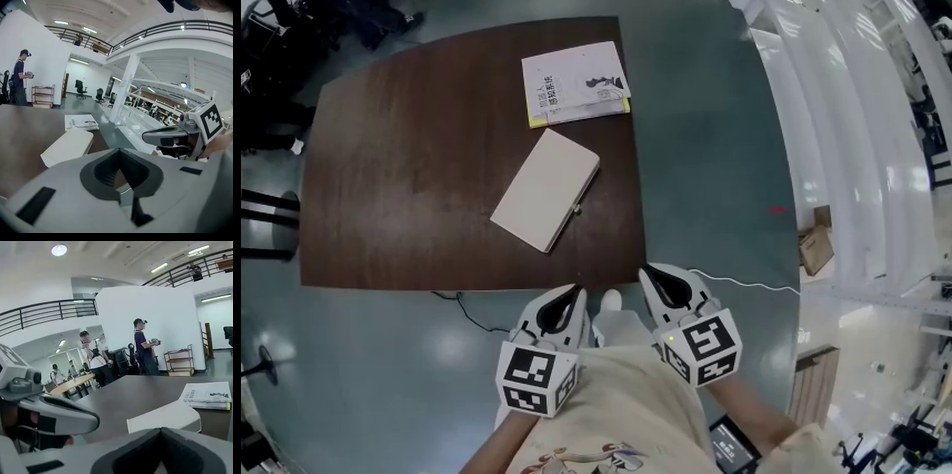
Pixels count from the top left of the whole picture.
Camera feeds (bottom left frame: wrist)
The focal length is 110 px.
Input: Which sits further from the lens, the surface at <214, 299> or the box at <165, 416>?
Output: The surface at <214, 299>.
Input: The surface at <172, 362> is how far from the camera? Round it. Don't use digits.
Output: Two hundred sixty-four centimetres.
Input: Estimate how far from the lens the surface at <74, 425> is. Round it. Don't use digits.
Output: Thirteen centimetres.
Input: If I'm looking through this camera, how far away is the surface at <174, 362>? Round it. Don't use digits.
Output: Two hundred sixty-five centimetres.
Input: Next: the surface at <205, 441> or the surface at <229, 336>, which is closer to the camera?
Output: The surface at <205, 441>.
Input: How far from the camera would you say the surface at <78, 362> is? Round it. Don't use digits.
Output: Five hundred fifty-six centimetres.
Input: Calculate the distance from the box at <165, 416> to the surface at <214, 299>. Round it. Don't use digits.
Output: Five hundred fourteen centimetres.
